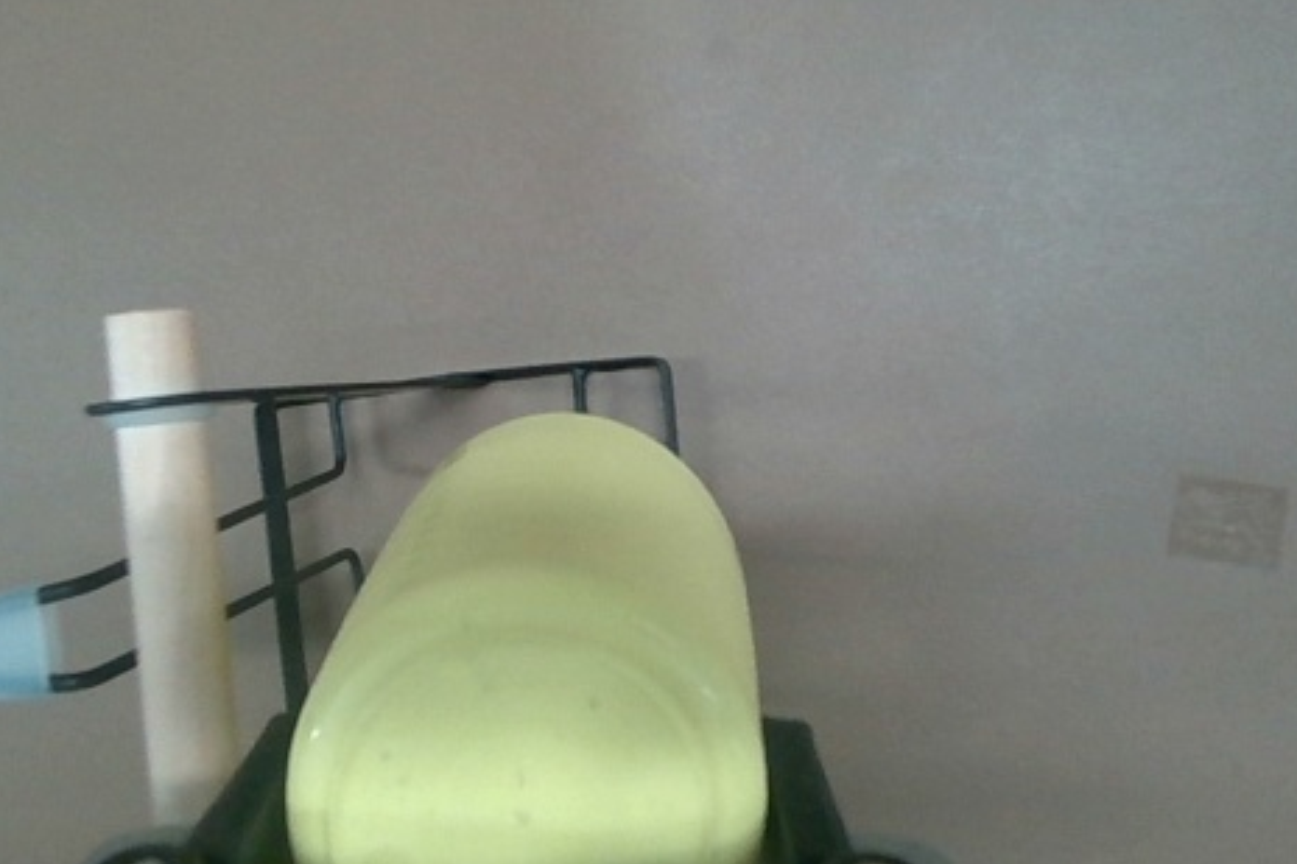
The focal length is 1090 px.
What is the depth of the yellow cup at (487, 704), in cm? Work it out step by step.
Real span ≈ 5.7 cm
Endpoints: (339, 630), (759, 840)
Span in the image = √((759 − 339)² + (840 − 630)²) = 470 px
Distance = focal length × real span ÷ span in the image = 1090 × 5.7 ÷ 470 = 13.2 cm
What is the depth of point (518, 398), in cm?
33.4
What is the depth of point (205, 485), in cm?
16.9
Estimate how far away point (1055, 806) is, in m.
0.313
